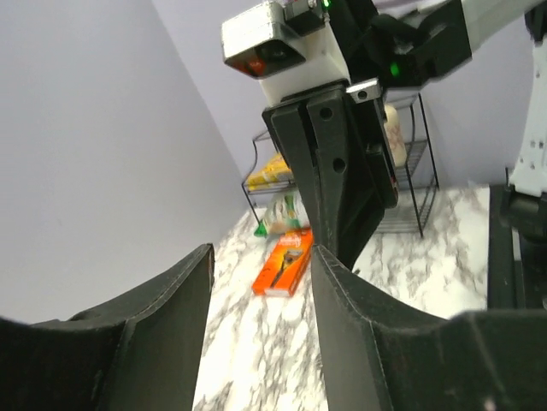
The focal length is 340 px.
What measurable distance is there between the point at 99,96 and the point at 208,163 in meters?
0.35

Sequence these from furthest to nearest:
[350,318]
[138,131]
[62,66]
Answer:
[138,131]
[62,66]
[350,318]

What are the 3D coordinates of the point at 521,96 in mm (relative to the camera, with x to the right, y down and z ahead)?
(497, -228, 668)

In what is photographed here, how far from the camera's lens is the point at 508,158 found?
74.5 centimetres

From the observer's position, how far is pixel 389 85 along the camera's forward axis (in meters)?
0.30

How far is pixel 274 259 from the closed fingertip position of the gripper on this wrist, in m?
0.66

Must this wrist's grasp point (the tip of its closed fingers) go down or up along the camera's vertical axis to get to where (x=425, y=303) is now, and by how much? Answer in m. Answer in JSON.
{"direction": "down", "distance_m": 0.139}

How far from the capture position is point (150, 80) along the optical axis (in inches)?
34.43

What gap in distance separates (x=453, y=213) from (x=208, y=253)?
27.98 inches

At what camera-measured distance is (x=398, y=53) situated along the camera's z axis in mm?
282

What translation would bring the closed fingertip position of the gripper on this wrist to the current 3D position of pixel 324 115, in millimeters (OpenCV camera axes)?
(36, -77, 57)

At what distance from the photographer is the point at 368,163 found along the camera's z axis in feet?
0.75

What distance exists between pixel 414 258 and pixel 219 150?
67.9cm

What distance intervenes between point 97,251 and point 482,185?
2.988 feet

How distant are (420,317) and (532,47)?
78.0 cm

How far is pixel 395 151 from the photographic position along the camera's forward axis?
2.172ft

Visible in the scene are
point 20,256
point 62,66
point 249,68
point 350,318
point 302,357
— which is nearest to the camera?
point 350,318

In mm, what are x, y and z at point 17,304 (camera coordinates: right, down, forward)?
(-480, 176, 615)

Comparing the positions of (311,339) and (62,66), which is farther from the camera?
(62,66)

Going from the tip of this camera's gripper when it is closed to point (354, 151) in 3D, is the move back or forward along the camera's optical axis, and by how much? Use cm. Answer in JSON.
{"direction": "forward", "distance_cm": 6.9}

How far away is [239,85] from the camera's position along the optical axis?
946mm

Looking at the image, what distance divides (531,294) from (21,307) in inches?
34.18

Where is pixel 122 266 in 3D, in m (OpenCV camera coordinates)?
(-0.362, 0.135, 0.787)

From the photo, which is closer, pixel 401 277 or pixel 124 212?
pixel 401 277

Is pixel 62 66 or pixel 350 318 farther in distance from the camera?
pixel 62 66

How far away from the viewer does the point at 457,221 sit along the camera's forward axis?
692 mm

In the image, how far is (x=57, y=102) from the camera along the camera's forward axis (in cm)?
68.9
